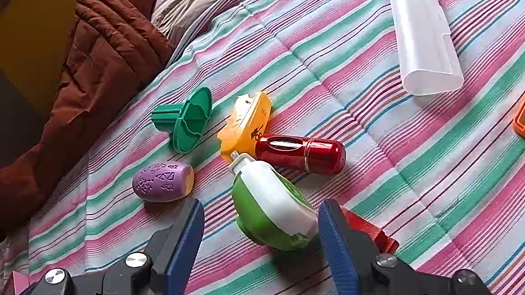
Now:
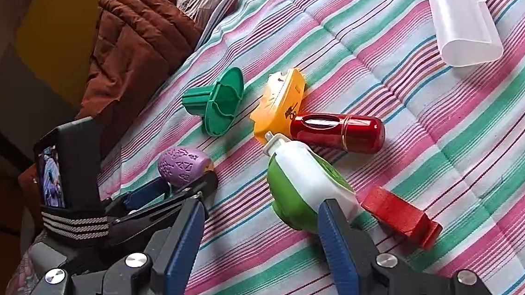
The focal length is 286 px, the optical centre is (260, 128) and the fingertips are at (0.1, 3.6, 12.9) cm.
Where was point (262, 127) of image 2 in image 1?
[229, 147]
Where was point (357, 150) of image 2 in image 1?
[318, 171]
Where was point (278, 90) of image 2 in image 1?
[245, 112]
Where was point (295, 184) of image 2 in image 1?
[259, 201]
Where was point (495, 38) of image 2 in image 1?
[456, 69]
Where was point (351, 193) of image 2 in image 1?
[312, 211]
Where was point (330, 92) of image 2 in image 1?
[295, 115]
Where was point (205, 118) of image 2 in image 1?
[173, 135]
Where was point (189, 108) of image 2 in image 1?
[158, 124]
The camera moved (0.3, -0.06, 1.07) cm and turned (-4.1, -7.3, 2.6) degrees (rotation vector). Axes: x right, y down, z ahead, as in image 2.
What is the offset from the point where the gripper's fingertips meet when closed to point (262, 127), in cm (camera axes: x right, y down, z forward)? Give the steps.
In image 1: (229, 147)
Lens distortion: small
With the camera's turn undone = (229, 147) rotated by (4.1, 7.3, -2.6) degrees = (266, 127)
Disparity in x = 266 - 262 = 4 px, too small to triangulate
Estimated depth: about 23.3 cm
Right of the camera = (x - centre x) * depth / focal length = (262 - 260) * 23.3 / 286 = 0.2 cm
Down from the camera = (y - centre y) * depth / focal length = (127 - 128) * 23.3 / 286 = -0.1 cm
From the fingertips = (right, down, depth) - fingertips = (0.2, -0.1, 23.3) - (0.1, 3.6, 12.9) = (0.1, -3.7, 10.4) cm
Is that point where the fingertips would close? no
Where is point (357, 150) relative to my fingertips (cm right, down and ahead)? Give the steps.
In image 1: (318, 171)
Lens distortion: small
With the camera's turn undone = (318, 171) rotated by (4.1, 7.3, -2.6) degrees = (358, 148)
Disparity in y = 148 - 150 = -2 px, too small to triangulate
Estimated depth: about 19.0 cm
Right of the camera: about 6.7 cm
Down from the camera: about 1.5 cm
From the fingertips = (right, down, depth) - fingertips = (6.7, 1.5, 19.0) - (0.1, 3.6, 12.9) = (6.6, -2.1, 6.1) cm
Is that point where the fingertips would close? no
